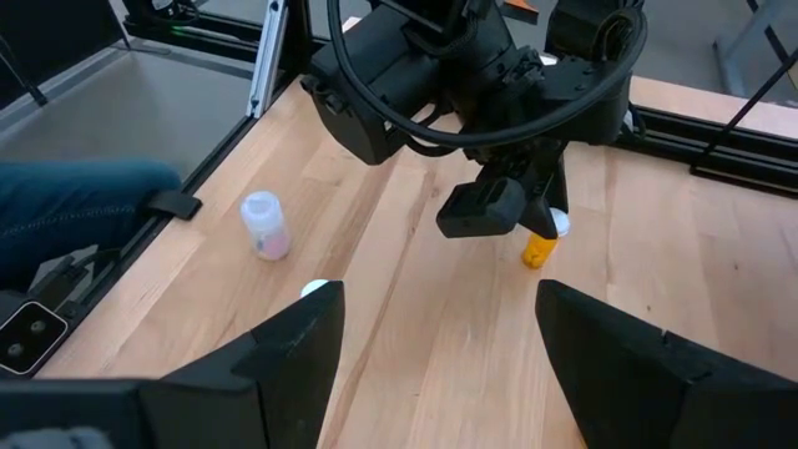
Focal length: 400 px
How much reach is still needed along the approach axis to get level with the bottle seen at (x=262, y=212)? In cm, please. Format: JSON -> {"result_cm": 21.7}
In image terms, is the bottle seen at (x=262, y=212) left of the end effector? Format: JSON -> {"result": true}
